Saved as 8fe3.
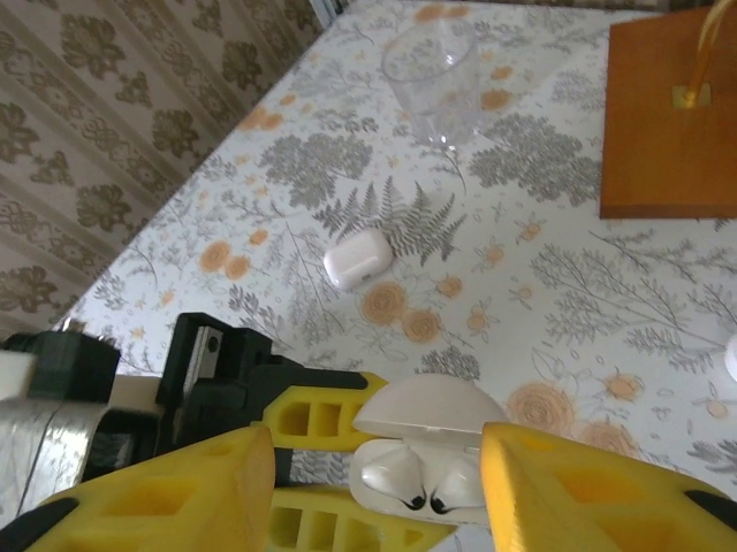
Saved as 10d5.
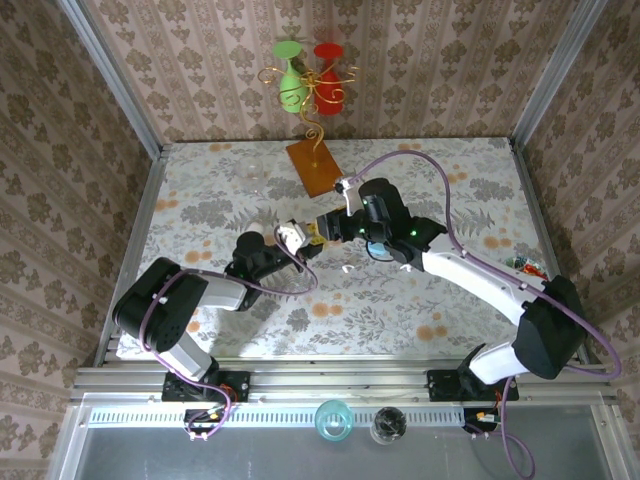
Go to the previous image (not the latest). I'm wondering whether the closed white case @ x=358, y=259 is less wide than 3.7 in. yes
